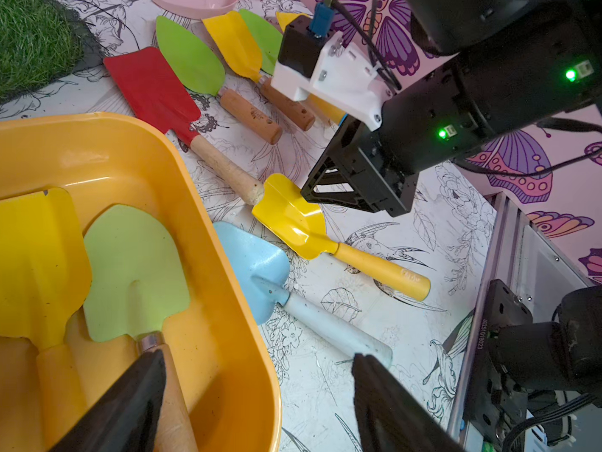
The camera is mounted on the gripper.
> On which side, left or right, of the fingers is the small shovel @ x=229, y=32?
Left
> How far does the small shovel @ x=229, y=32 lie from the point of view of this shot (inches)? Roughly is fine.
14 inches
> Give the up/down error between the gripper's forward axis and the small shovel @ x=229, y=32, measured in the wrist camera view. (Unit: inches) Roughly is fine.
Up by 4 inches
